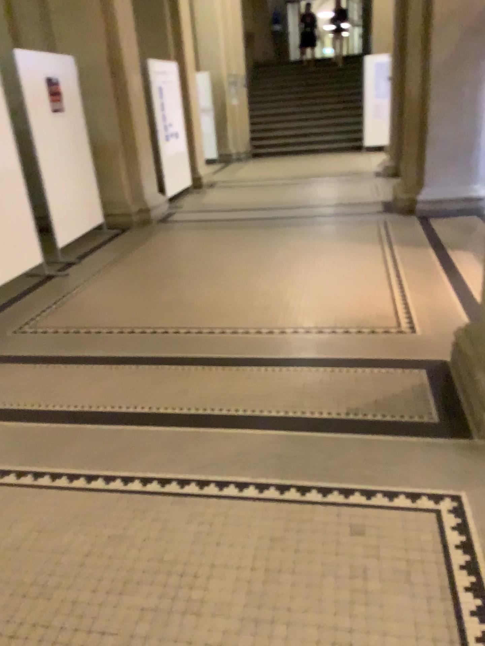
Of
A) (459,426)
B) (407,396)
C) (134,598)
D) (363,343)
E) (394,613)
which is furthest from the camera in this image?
(363,343)

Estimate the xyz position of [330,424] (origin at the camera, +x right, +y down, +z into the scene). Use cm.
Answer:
(41, 49, 241)

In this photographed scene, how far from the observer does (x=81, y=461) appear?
7.55 ft

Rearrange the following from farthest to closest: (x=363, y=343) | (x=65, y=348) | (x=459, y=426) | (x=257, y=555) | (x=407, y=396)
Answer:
1. (x=65, y=348)
2. (x=363, y=343)
3. (x=407, y=396)
4. (x=459, y=426)
5. (x=257, y=555)

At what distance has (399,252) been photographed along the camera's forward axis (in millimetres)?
4734

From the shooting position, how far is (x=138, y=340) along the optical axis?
3424mm

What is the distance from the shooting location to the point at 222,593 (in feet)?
5.35

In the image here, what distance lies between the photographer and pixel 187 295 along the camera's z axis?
4.17 meters

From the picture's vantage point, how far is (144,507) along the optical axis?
201 centimetres

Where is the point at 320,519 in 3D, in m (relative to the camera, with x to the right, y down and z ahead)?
(0.28, 0.72, 1.87)

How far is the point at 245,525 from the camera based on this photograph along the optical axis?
1.89m

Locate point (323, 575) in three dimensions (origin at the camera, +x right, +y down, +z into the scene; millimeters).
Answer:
(257, 815, 1656)

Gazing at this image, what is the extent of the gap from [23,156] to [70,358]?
7.23 feet

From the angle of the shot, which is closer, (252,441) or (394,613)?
(394,613)

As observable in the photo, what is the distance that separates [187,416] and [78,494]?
642 mm

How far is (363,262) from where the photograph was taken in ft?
14.9

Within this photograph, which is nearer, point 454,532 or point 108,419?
point 454,532

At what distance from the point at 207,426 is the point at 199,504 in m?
0.52

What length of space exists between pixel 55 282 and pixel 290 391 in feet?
9.34

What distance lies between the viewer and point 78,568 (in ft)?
5.80

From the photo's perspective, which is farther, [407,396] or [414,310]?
[414,310]

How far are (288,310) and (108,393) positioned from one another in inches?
56.6

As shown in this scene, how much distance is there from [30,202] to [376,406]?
3.59 metres
